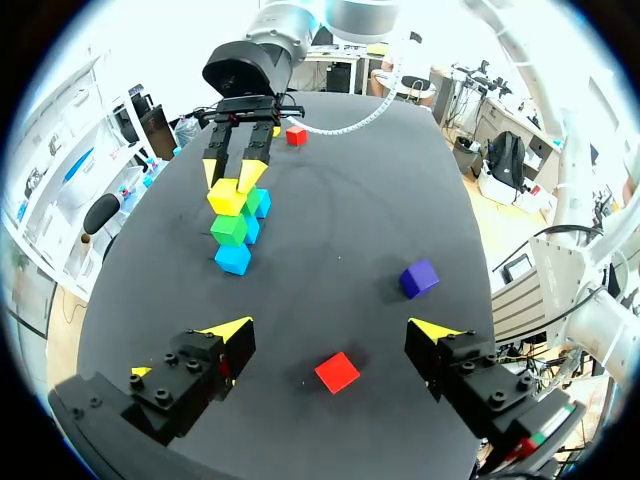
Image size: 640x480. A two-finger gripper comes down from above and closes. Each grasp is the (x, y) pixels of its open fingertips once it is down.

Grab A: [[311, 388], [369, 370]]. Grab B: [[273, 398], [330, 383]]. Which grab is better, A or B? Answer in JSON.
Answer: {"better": "A", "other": "finger_hits_object"}

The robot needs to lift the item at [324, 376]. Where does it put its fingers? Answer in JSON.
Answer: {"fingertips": [[314, 386], [357, 356]]}

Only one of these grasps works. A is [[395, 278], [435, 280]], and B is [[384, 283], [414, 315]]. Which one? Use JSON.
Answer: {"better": "A", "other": "slips"}

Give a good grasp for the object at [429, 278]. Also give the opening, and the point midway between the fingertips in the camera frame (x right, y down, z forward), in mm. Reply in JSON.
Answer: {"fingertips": [[407, 260], [432, 302]], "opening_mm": 62, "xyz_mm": [108, 44, 234]}

